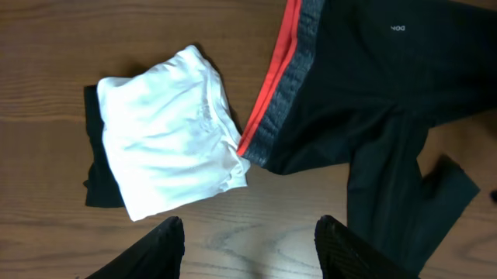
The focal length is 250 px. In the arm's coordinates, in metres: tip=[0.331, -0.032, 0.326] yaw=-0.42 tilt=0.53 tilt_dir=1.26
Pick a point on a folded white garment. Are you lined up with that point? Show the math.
Folded white garment: pixel (167, 132)
Spot straight below the gripper: (261, 172)
Error right in the picture ≈ -0.137 m
Error up in the picture ≈ 0.061 m
Picture right, in the arm's axes = (cos(yaw), sin(yaw)) = (cos(-0.42), sin(-0.42)) = (0.913, -0.408)
Picture up, in the arm's axes = (-sin(yaw), cos(yaw)) = (0.408, 0.913)
Move = error right · picture right + error up · picture up = -0.137 · (0.913, -0.408) + 0.061 · (0.408, 0.913) = (-0.100, 0.112) m
Target = tip + move = (0.331, -0.032) + (-0.100, 0.112) = (0.231, 0.080) m
Distance to move = √((-0.100)² + 0.112²) = 0.150 m
Lined up (within 0.02 m)? 0.150 ≥ 0.02, so no
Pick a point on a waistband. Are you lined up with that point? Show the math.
Waistband: pixel (279, 93)
Spot straight below the gripper: (261, 172)
Error right in the picture ≈ 0.031 m
Error up in the picture ≈ 0.134 m
Picture right, in the arm's axes = (cos(yaw), sin(yaw)) = (cos(-0.42), sin(-0.42)) = (0.913, -0.408)
Picture up, in the arm's axes = (-sin(yaw), cos(yaw)) = (0.408, 0.913)
Move = error right · picture right + error up · picture up = 0.031 · (0.913, -0.408) + 0.134 · (0.408, 0.913) = (0.083, 0.110) m
Target = tip + move = (0.331, -0.032) + (0.083, 0.110) = (0.414, 0.078) m
Distance to move = √(0.083² + 0.110²) = 0.138 m
Lined up (within 0.02 m)? 0.138 ≥ 0.02, so no
